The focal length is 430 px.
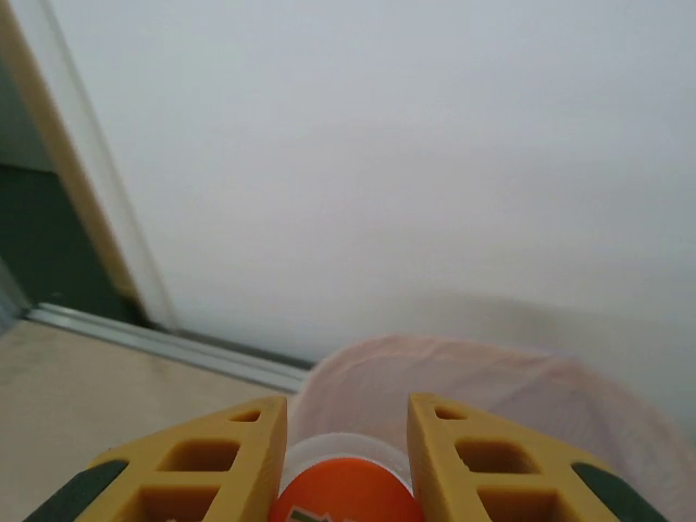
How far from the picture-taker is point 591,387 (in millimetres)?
298

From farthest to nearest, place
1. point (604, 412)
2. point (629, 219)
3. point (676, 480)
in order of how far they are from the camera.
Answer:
point (629, 219) > point (604, 412) > point (676, 480)

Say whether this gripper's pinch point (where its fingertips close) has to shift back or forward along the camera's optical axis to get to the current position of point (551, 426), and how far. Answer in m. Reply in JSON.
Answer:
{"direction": "forward", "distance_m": 0.240}

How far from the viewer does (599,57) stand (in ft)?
1.161

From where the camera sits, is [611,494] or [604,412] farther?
[604,412]

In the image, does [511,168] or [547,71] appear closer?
[547,71]

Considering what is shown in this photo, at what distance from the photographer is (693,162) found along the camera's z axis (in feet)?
1.238

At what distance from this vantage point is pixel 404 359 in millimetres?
338

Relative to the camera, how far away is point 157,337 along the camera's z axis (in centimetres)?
74.5

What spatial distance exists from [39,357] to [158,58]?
545 millimetres

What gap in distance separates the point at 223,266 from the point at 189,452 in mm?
636

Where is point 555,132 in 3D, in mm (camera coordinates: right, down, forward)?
(198, -119, 401)

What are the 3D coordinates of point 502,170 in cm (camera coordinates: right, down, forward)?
(16.2, -9.1, 43.9)

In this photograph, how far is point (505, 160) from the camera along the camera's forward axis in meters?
0.432

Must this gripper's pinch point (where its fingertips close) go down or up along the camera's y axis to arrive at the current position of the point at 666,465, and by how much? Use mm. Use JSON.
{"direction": "down", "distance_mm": 92}

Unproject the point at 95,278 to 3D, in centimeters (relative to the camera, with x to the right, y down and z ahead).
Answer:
(-123.9, 10.1, 210.6)

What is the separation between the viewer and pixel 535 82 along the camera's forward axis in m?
0.382

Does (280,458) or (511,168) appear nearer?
(280,458)

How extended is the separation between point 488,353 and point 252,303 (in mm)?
475

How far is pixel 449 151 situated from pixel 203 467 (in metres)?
0.424

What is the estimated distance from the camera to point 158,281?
30.35 inches

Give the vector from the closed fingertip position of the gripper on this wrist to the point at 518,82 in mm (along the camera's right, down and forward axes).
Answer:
(156, -194, 293)

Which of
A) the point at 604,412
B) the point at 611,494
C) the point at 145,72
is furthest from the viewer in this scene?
the point at 145,72

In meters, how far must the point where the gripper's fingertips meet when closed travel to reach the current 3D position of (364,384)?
0.260

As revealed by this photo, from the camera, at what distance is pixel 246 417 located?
0.261 feet

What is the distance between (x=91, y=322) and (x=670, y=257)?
87.7 centimetres

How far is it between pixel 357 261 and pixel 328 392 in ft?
0.919
